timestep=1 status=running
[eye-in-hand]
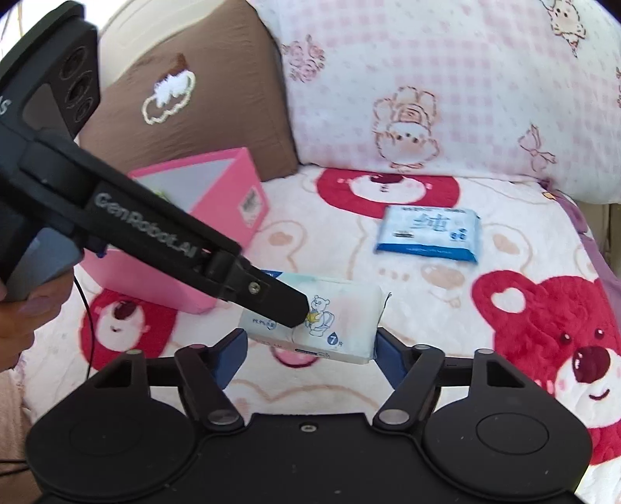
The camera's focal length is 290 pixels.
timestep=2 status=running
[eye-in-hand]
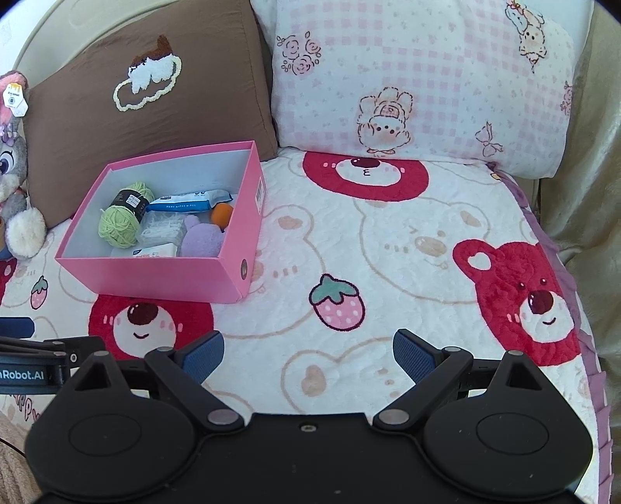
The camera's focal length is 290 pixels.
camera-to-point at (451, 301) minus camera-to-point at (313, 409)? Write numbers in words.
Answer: five centimetres
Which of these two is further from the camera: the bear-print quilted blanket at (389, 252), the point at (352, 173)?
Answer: the point at (352, 173)
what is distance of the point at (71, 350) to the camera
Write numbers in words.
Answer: twelve centimetres
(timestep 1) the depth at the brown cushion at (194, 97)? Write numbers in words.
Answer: forty-one centimetres
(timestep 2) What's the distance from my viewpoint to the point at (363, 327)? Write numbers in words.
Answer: thirty-three centimetres
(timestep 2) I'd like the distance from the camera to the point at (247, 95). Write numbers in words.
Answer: forty-one centimetres
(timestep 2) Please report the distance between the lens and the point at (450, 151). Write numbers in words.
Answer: forty-seven centimetres
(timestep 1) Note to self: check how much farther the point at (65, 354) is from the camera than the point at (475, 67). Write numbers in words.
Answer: four centimetres
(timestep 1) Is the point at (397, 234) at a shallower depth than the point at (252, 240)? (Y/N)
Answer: Y
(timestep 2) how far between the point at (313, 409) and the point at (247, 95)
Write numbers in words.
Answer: forty-seven centimetres
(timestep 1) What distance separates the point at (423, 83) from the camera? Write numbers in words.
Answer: thirty-two centimetres
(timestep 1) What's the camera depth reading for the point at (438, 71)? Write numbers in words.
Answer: thirty centimetres
